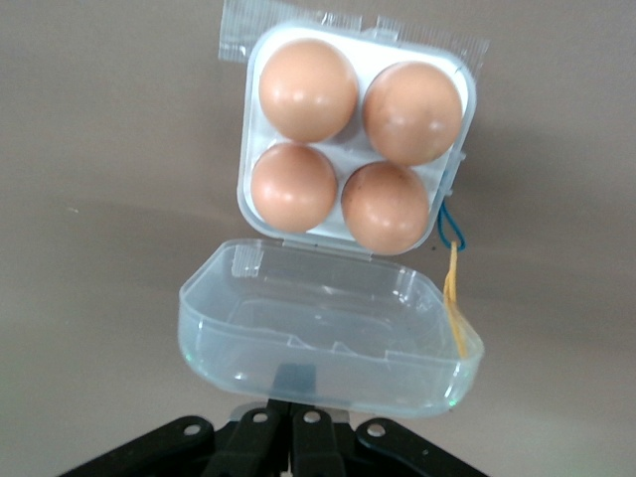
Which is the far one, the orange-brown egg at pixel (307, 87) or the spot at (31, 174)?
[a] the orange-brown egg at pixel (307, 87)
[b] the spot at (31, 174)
b
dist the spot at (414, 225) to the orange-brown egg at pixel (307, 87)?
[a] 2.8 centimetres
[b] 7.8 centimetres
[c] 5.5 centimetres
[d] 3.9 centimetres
b
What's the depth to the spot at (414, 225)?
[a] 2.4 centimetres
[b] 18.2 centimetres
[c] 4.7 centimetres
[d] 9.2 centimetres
b
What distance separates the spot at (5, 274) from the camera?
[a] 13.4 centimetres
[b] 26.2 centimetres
b
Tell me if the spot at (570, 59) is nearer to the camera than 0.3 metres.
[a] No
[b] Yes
b
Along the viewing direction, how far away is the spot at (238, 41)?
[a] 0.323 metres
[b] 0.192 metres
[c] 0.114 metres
b
